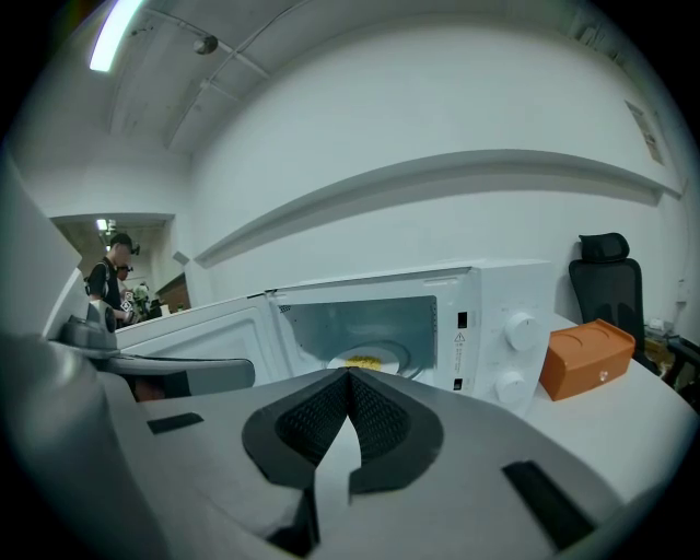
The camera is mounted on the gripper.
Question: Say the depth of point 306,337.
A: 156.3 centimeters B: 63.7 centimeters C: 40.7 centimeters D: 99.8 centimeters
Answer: C

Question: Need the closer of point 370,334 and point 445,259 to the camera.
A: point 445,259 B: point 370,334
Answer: B

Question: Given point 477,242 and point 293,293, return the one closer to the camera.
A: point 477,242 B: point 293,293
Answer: B

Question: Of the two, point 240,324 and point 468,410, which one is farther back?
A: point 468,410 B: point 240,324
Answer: B

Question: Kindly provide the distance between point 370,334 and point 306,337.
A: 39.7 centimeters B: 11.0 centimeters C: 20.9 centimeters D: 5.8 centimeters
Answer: C

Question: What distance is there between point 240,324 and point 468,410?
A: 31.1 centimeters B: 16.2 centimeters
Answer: A

